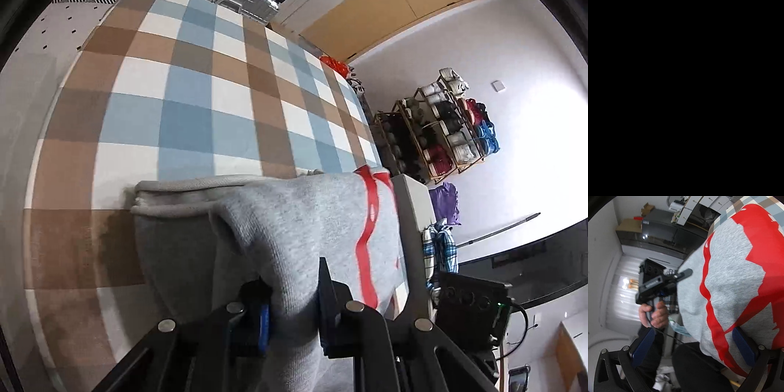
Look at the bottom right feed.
Compared with pixel <746, 317>, pixel <632, 281> is farther from the lens by 2.9 m.
Out of pixel <639, 234> and pixel <628, 326>, the one further from the camera is pixel <628, 326>.
The distance between the lens and pixel <622, 286> is 2.9 m.
In this image, the depth of pixel <621, 296> is roughly 2.9 m.
Pixel <624, 316> has a depth from the camera of 2.9 m.
distance from pixel <622, 286> to pixel <632, 281> is roughly 0.4 m
Between pixel <628, 326> and pixel <746, 317>, the distance is 3.9 m.
As the crow flies, pixel <639, 234> to pixel <624, 316> is 2.8 m.
